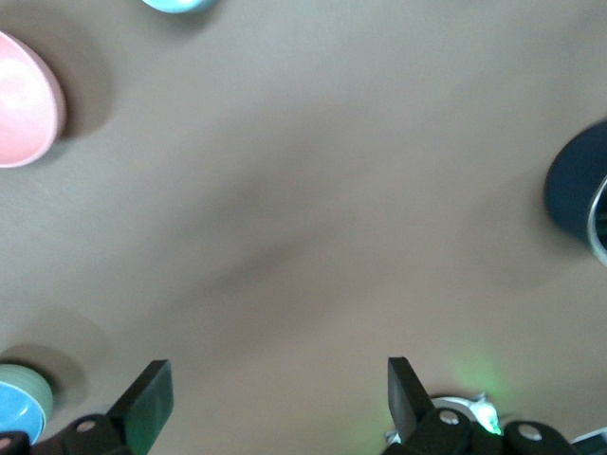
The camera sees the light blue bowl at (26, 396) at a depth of 19.8 inches.
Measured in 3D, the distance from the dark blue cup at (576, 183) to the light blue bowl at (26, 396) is 29.6 inches.
